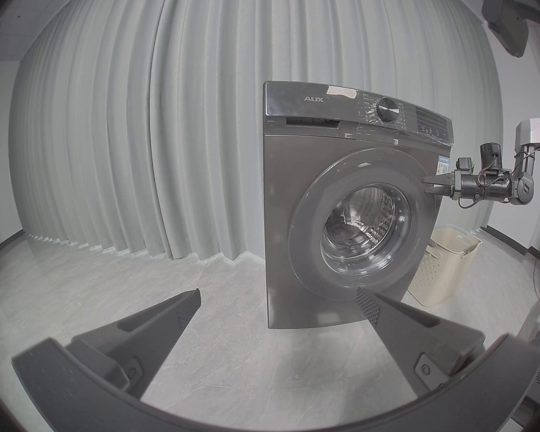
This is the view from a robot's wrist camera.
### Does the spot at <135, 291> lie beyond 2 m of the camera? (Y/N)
N

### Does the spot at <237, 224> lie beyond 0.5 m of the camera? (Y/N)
Y

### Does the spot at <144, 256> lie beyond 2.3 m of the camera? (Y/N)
N

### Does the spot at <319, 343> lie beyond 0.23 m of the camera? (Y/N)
Y

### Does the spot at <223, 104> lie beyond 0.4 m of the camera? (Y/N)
Y

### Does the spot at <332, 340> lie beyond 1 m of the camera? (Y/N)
N

